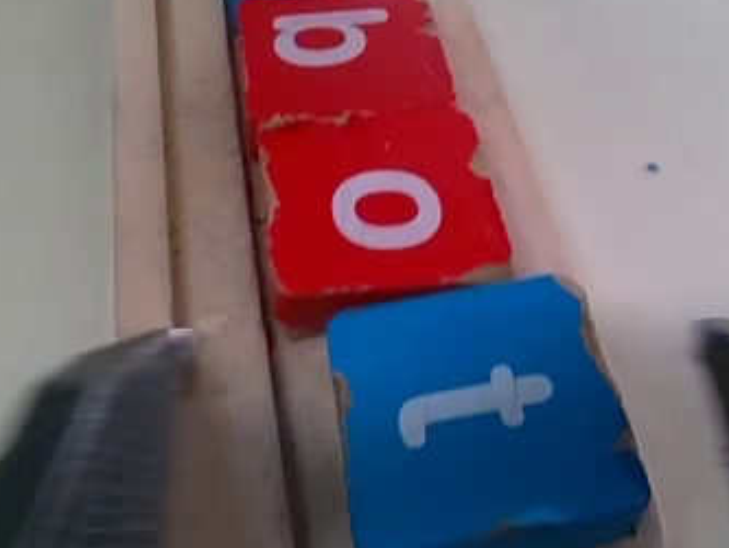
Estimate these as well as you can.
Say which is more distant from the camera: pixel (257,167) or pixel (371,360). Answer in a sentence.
From the camera's viewpoint, the farther of pixel (257,167) and pixel (371,360) is pixel (257,167).
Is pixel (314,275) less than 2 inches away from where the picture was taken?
no
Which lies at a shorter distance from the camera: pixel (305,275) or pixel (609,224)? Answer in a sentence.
Pixel (305,275) and pixel (609,224) differ in depth, and the closer of them is pixel (305,275).
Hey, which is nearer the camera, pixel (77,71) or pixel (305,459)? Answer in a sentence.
Between pixel (77,71) and pixel (305,459), the lens is nearest to pixel (305,459).
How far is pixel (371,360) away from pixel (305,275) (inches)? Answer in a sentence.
The real-world distance between pixel (371,360) and pixel (305,275) is approximately 0.6 inches.
